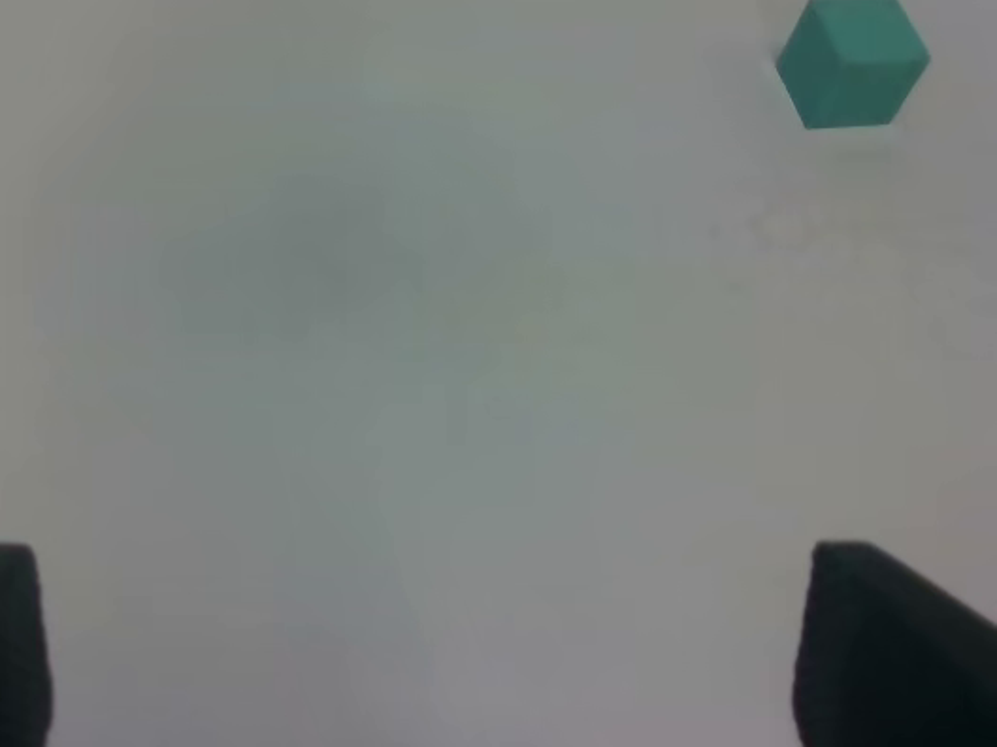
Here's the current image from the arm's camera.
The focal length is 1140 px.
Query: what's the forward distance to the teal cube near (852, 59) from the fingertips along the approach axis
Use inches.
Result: 14.4 inches.
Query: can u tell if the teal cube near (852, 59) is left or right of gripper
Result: Right.
